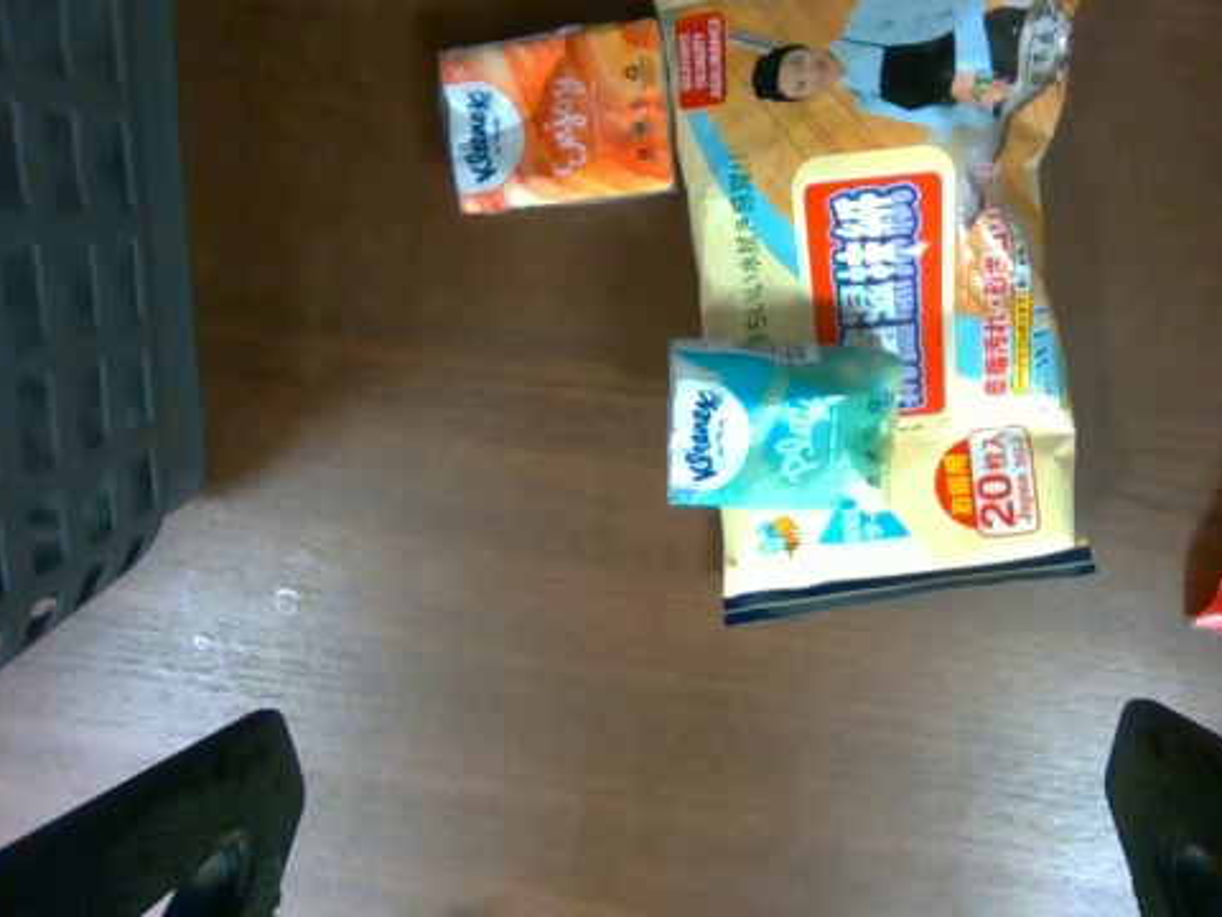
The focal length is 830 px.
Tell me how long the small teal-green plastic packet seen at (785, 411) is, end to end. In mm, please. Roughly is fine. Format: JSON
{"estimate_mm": 73}
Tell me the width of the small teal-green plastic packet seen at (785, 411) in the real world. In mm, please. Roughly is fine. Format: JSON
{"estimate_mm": 51}
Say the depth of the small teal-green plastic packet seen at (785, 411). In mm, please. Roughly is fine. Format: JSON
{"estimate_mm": 260}
